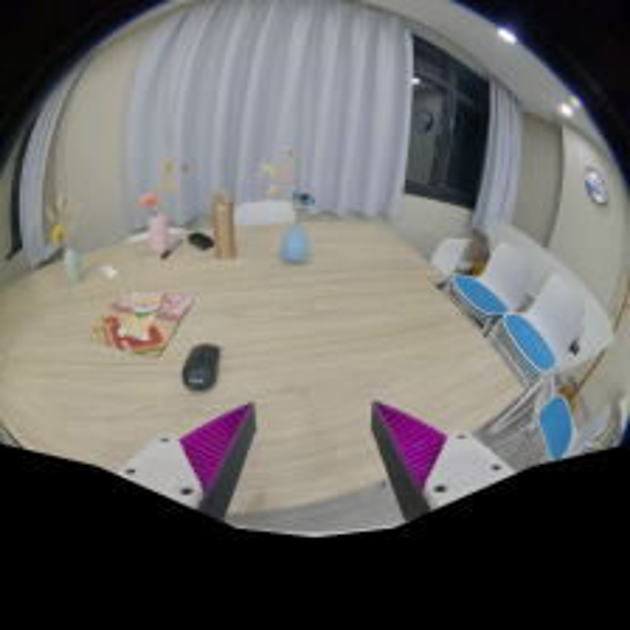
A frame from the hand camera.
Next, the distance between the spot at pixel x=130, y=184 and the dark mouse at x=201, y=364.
I'd say 126.1 centimetres.
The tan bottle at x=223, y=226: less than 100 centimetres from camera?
yes
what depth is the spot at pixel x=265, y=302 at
Its depth is about 57.9 centimetres.
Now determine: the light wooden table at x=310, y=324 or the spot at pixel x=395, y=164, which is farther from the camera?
the spot at pixel x=395, y=164
